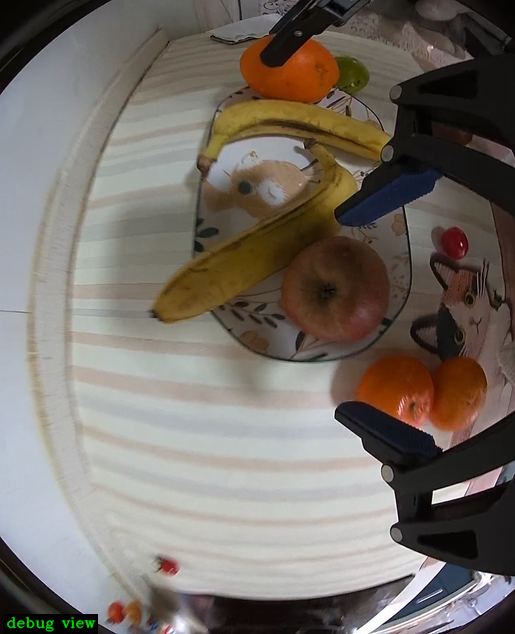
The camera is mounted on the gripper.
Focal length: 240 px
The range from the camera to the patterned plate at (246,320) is 16.4 cm.
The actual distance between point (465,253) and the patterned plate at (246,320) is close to 20.6 cm.
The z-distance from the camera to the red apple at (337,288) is 11.3 cm.
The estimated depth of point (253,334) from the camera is 16.0 cm.
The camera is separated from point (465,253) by 16.5 cm.
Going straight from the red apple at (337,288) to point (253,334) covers 6.8 cm.
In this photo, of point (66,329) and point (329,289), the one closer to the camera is point (329,289).
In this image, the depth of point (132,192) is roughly 18.9 cm.
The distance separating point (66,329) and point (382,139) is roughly 33.4 cm.
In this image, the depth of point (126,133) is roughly 19.2 cm.
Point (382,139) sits 13.9 cm from the camera.
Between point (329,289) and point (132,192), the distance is 21.0 cm.
